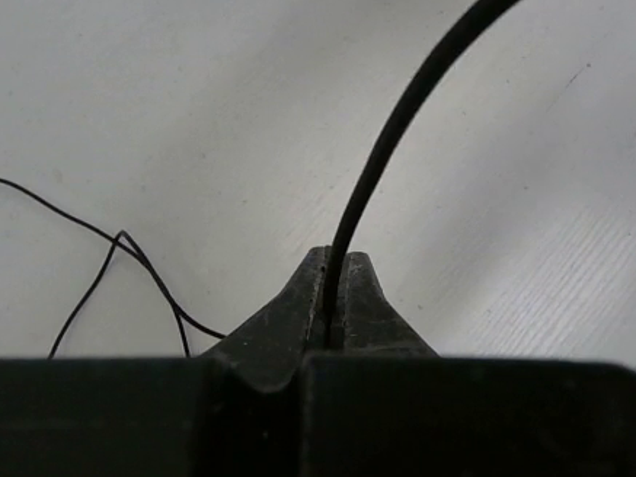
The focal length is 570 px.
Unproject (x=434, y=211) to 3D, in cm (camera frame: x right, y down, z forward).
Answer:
(7.0, -1.6, 33.7)

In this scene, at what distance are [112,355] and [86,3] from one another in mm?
224

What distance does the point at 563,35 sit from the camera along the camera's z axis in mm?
344

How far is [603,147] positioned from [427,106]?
11.0cm

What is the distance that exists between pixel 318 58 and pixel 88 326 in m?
0.212

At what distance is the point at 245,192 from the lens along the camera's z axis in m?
0.348

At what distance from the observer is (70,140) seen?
0.361m

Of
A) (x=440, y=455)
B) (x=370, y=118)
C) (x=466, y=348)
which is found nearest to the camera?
(x=440, y=455)

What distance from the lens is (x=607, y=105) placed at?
13.22 inches

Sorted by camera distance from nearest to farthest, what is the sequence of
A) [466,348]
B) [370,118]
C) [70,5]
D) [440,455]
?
1. [440,455]
2. [466,348]
3. [370,118]
4. [70,5]

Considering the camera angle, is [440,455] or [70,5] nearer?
[440,455]

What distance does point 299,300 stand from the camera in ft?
0.353

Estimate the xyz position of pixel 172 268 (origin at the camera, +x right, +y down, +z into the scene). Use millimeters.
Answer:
(-85, 17, 346)

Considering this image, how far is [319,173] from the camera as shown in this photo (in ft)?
1.135

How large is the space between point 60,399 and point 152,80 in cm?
35.5

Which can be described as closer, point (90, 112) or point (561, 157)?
point (561, 157)

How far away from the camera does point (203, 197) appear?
0.350 m

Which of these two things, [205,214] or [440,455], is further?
[205,214]

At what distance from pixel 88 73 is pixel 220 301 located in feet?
0.554

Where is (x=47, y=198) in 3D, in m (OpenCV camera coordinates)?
(-0.164, -0.025, 0.358)

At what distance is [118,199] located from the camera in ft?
1.161

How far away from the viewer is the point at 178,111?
35.8 cm

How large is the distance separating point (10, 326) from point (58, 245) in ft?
0.175
